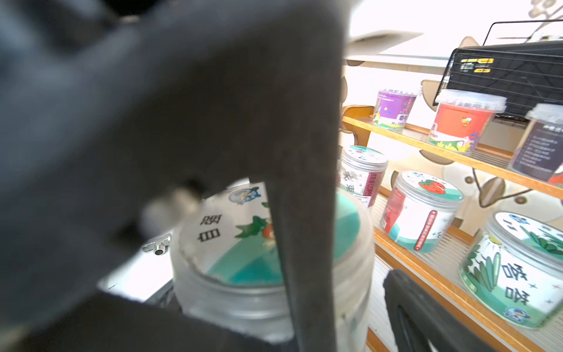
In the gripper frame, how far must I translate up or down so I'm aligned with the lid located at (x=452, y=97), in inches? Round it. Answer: 2 up
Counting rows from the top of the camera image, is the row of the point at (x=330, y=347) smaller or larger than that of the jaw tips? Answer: larger
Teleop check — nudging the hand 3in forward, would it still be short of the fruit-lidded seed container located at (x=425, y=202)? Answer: yes
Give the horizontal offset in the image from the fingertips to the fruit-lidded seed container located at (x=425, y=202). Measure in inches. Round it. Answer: 7 to the right
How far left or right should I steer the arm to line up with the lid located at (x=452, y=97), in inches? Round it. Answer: 8 to the right
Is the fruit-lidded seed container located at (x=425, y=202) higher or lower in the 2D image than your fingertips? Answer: higher
